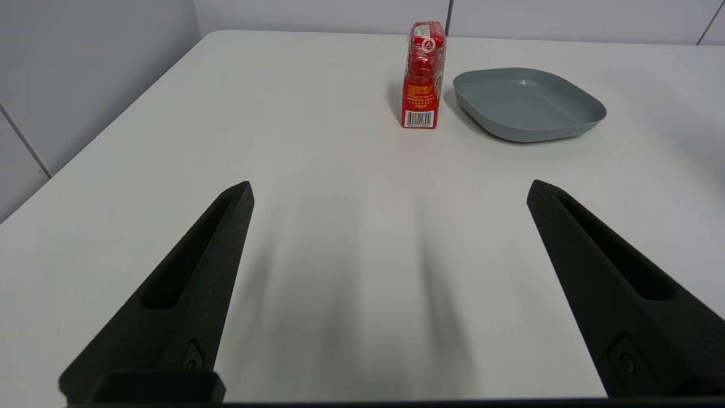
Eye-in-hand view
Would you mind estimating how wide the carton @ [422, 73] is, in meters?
Roughly 0.034 meters.

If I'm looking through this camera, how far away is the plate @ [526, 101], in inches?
Roughly 16.0 inches.

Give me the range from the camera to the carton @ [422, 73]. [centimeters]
Roughly 32.0 centimeters.

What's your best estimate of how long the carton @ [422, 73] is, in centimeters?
Roughly 9.4 centimeters.

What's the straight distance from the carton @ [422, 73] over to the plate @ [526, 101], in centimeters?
Roughly 15.4 centimeters.

